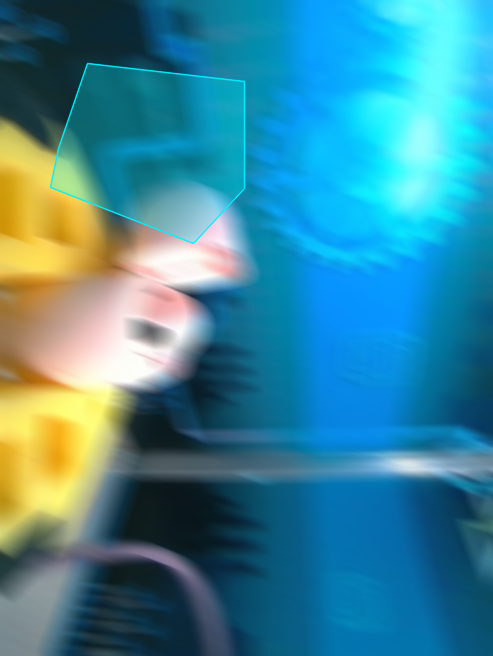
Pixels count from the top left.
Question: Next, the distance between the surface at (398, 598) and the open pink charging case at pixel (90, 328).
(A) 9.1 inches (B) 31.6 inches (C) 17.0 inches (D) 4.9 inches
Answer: (B)

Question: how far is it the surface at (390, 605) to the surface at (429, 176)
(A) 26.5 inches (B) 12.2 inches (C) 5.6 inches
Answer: (A)

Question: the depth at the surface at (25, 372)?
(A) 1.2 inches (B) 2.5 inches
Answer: (B)

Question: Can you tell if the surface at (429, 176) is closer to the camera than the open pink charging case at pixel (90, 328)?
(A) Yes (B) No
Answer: (B)

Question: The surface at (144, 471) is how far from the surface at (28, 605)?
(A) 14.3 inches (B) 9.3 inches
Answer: (A)

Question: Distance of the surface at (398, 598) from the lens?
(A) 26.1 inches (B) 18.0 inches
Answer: (A)

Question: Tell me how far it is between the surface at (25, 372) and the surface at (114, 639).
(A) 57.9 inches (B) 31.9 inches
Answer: (B)

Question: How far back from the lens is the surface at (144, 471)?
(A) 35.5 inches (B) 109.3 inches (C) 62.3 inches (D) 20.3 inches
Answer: (A)

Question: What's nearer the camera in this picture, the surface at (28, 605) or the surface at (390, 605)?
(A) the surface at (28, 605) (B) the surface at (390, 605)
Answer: (A)

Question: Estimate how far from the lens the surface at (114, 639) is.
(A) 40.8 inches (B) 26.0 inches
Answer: (B)

